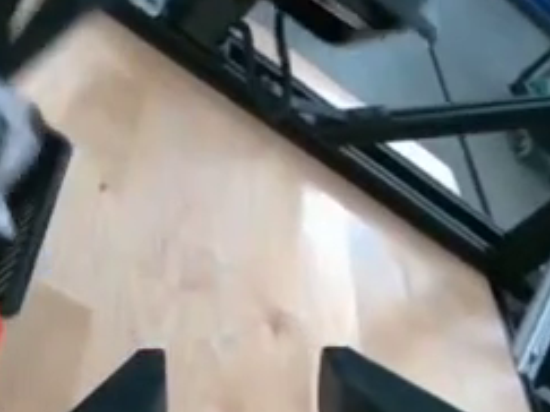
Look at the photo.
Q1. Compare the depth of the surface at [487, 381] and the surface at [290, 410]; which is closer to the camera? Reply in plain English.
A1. The closer one is the surface at [290, 410].

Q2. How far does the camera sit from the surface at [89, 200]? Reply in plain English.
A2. Estimated at 0.395 m.

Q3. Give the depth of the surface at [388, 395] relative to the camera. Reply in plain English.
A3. Its depth is about 0.087 m.

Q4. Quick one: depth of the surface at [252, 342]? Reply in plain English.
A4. The camera is 0.410 m from the surface at [252, 342].

